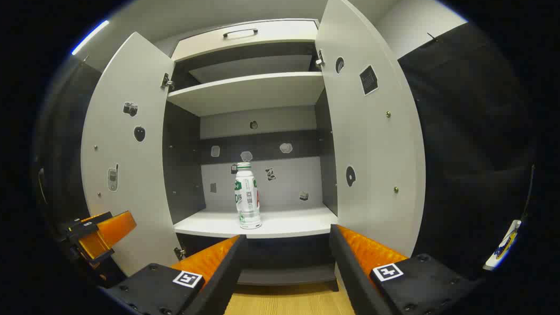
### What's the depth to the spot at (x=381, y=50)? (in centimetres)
14.2 centimetres

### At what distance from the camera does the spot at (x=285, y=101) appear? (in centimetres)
60.8 centimetres

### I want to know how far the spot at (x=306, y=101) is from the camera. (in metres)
0.612 metres

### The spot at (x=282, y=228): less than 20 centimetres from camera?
no

